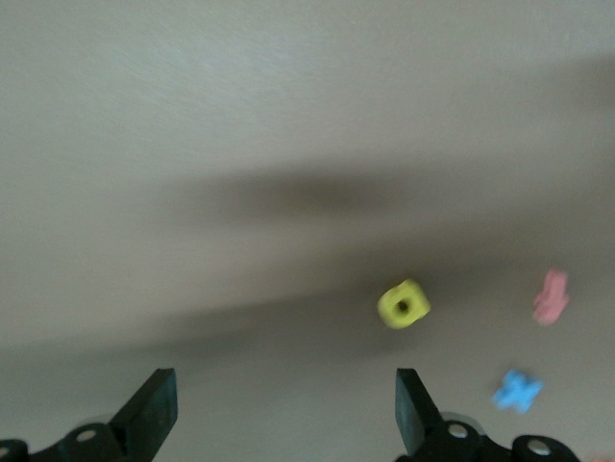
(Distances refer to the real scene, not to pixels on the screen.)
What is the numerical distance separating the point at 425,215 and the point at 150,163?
0.158 m

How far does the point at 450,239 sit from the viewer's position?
22.8 centimetres

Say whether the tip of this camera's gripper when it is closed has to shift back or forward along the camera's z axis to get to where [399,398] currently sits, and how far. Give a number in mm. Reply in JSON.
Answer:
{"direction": "back", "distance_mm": 20}

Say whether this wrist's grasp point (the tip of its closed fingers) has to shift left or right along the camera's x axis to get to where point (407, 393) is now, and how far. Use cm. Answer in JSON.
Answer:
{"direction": "right", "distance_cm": 4.4}

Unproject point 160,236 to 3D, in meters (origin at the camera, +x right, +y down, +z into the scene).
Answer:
(-0.084, 0.001, 0.210)

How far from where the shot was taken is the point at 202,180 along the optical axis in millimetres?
204

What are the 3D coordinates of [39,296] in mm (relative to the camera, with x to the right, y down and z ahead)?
(-155, 35, 212)

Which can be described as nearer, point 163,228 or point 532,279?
point 163,228

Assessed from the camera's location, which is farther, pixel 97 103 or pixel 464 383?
pixel 464 383

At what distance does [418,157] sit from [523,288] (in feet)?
0.375

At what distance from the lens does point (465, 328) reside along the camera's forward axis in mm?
245

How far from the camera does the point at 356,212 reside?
218 mm

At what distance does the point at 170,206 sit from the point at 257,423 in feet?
0.503

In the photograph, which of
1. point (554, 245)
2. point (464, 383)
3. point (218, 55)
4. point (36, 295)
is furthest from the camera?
point (464, 383)

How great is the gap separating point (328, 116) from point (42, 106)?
0.479 ft

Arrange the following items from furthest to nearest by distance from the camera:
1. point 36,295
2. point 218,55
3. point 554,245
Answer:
point 554,245 > point 36,295 > point 218,55

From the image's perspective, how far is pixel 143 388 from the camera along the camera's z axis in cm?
13.1

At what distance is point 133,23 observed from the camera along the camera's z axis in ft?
0.595

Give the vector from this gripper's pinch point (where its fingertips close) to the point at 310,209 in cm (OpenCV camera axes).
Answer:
(1.1, -7.7, 5.0)

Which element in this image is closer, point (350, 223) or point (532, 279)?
point (350, 223)

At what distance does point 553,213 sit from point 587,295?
0.067 metres

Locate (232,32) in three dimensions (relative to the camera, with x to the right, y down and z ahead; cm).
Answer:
(-4.0, -10.2, 18.7)

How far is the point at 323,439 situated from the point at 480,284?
5.91 inches

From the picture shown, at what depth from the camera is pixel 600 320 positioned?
10.02 inches

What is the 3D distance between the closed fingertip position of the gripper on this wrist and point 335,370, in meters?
0.088

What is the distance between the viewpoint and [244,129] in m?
0.199

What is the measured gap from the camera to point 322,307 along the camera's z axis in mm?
231
